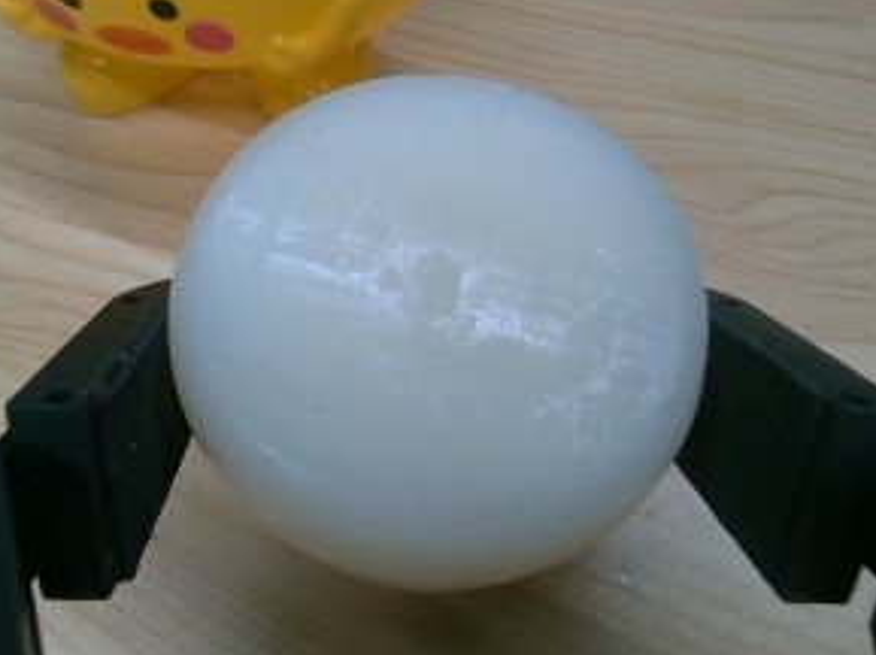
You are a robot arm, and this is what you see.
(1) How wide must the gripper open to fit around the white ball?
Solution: About 2.4 inches, judging by the image.
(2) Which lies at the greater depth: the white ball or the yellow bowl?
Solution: That would be the yellow bowl.
